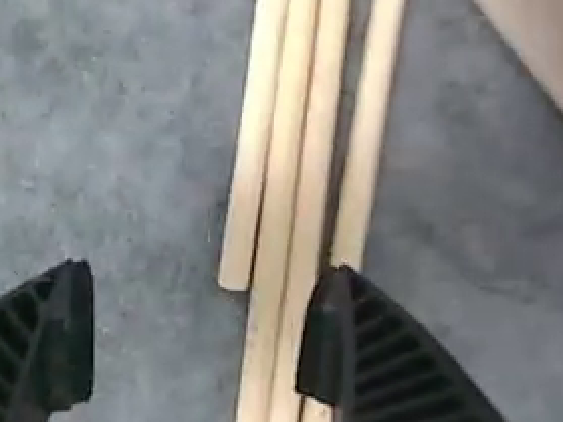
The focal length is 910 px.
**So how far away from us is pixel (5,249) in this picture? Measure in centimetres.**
16.5 centimetres

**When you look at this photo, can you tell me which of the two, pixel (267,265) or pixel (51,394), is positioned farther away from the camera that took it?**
Pixel (267,265)

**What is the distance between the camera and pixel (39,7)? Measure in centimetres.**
16.3 centimetres

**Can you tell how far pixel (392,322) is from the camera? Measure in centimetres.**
12.1 centimetres

